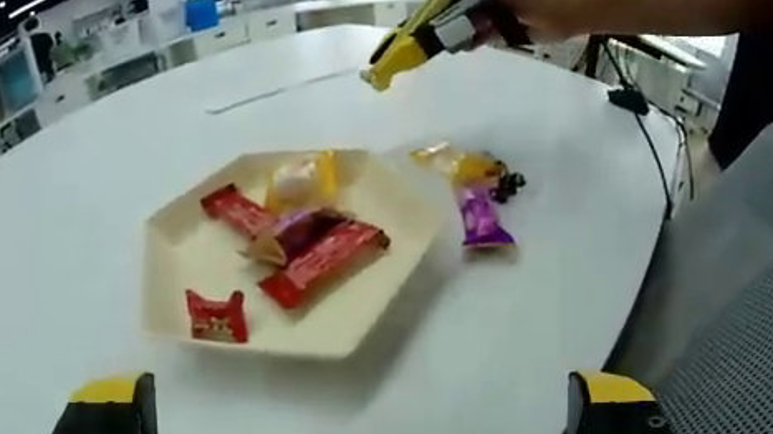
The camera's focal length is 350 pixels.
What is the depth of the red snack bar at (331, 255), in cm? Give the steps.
Actual span ≈ 8.5 cm
Edge pixels: (269, 298), (375, 227)
Span in the image = sqrt((375 - 269)^2 + (298 - 227)^2) = 128 px
Distance = focal length * actual span / span in the image = 350 * 8.5 / 128 = 23.2 cm
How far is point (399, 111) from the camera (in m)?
0.452
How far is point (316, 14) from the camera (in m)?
2.928
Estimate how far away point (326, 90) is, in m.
0.543
